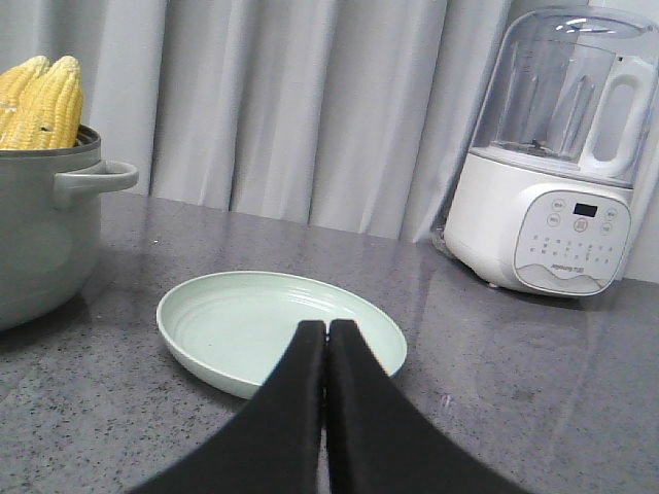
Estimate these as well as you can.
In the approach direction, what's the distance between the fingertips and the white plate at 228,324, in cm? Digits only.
26.9

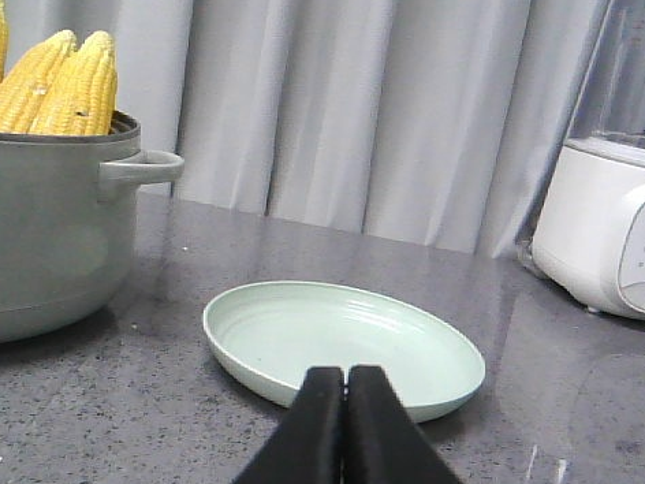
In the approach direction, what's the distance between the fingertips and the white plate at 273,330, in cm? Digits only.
34.9

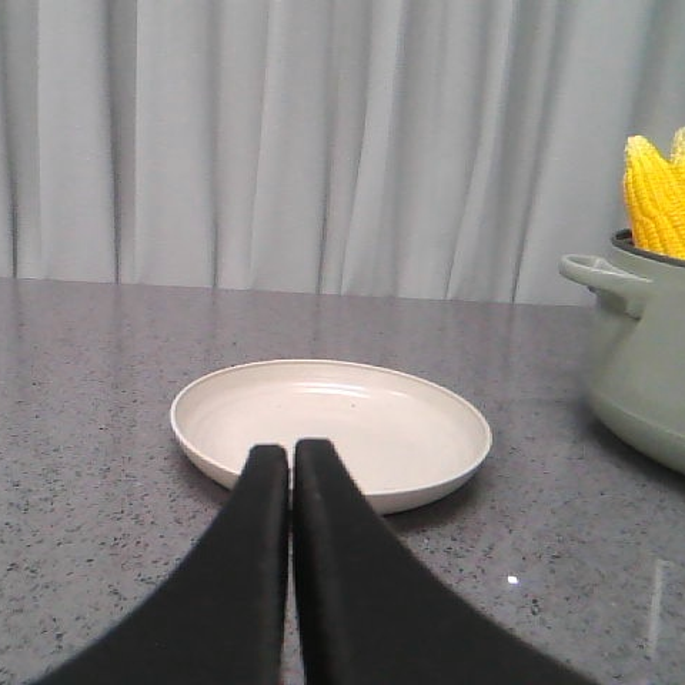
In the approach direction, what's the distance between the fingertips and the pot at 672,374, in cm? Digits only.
26.4

